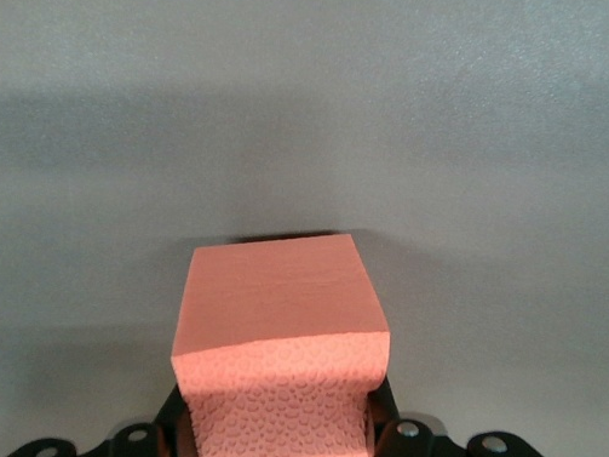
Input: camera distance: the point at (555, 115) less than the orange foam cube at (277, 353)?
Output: no
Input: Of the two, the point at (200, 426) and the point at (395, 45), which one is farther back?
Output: the point at (395, 45)
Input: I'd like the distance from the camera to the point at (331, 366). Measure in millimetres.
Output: approximately 132mm
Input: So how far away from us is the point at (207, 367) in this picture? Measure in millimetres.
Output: approximately 129mm
